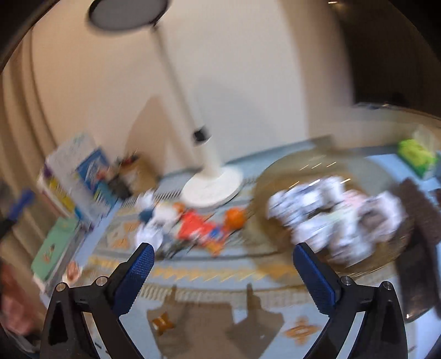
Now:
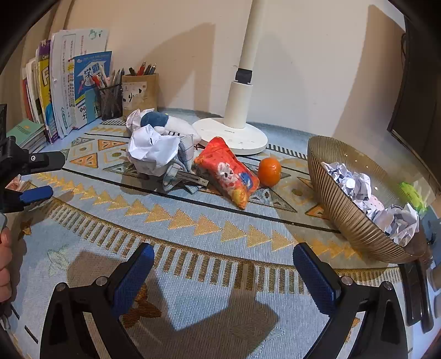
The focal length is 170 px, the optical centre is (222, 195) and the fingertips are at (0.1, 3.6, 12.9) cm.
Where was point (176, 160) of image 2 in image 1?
[166, 241]
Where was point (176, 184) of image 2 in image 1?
[175, 250]
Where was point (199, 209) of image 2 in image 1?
[190, 263]
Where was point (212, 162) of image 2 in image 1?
[187, 234]
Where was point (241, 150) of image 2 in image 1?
[221, 200]
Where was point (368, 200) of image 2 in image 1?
[341, 202]
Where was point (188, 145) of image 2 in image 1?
[169, 228]
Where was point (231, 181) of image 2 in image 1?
[202, 242]
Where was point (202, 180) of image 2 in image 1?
[186, 246]
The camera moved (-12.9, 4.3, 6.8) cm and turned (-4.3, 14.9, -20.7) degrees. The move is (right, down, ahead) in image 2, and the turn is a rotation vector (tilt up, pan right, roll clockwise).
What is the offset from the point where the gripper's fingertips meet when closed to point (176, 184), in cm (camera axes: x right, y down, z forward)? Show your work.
In image 1: (175, 250)
Lens distortion: small
Corrected for the turn = (175, 250) rotated by (4.3, -14.9, 20.7) degrees = (108, 212)
Parallax in x = 108 - 176 = -68 px
Pixels from centre = 108 - 222 = -114 px
Depth = (focal length * move right - pixels from centre * move ahead) / parallax = (170 * (-12.9) - (-114) * 6.8) / (-68) = (-2193 - (-775.2)) / (-68) = -1417.8 / (-68) = 20.8 cm
Right of the camera: about -5.8 cm
Down from the camera: about -1.4 cm
From the fingertips = (right, down, depth) - fingertips = (-5.8, -1.4, 20.8) - (0.1, 3.6, 12.9) = (-5.9, -5.0, 7.9) cm
Between the fingers? no
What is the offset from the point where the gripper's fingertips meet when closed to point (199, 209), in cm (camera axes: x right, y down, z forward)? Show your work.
In image 1: (190, 263)
Lens distortion: small
Corrected for the turn = (190, 263) rotated by (4.3, -14.9, 20.7) degrees = (121, 230)
Parallax in x = 121 - 199 = -78 px
Pixels from centre = 121 - 222 = -101 px
Depth = (focal length * move right - pixels from centre * move ahead) / parallax = (170 * (-12.9) - (-101) * 6.8) / (-78) = (-2193 - (-686.8)) / (-78) = -1506.2 / (-78) = 19.3 cm
Right of the camera = (x - centre x) * depth / focal length = (199 - 222) * 19.3 / 170 = -2.6 cm
Down from the camera = (y - centre y) * depth / focal length = (209 - 195) * 19.3 / 170 = 1.6 cm
From the fingertips = (right, down, depth) - fingertips = (-2.6, 1.6, 19.3) - (0.1, 3.6, 12.9) = (-2.7, -2.0, 6.4) cm
Between the fingers? no
